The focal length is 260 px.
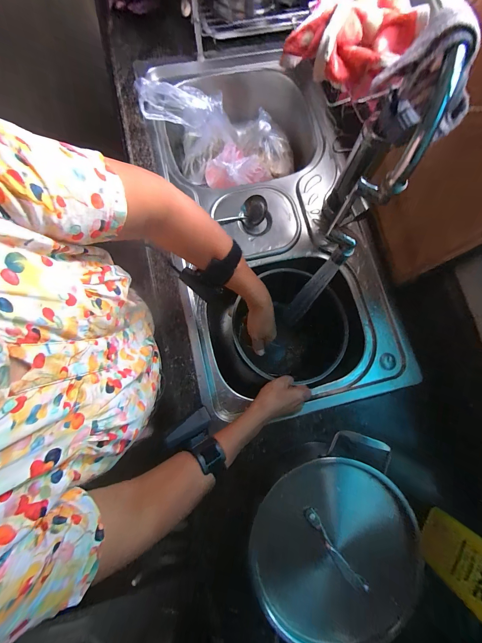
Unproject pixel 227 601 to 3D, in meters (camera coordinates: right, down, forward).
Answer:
(-0.019, 0.446, 0.423)

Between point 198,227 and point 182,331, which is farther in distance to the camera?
point 182,331

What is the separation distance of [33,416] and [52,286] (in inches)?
4.04

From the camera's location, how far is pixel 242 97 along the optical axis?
0.826 m

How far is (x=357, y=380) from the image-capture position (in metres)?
0.501

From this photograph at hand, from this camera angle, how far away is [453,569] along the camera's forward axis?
1.182 ft

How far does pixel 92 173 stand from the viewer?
233 millimetres

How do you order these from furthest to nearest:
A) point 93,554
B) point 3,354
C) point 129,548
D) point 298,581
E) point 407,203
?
point 407,203 > point 298,581 > point 129,548 > point 93,554 > point 3,354

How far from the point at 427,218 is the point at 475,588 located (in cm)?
54.8

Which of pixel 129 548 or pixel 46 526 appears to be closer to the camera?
pixel 46 526

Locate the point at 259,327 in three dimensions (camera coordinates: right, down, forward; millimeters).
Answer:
(36, 9, 453)

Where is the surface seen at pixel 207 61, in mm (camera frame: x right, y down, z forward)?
(-76, -629, 629)

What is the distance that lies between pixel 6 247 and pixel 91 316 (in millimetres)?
87

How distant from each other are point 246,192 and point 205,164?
207 mm

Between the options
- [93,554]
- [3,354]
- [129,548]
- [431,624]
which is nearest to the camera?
[3,354]

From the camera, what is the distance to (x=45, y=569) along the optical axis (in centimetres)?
20.2

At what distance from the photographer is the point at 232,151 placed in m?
0.687

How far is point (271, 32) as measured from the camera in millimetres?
604

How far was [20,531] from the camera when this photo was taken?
0.631ft

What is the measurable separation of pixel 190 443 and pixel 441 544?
0.421 m

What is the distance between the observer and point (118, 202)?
253 millimetres

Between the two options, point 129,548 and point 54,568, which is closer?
point 54,568

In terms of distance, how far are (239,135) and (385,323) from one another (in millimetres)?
694
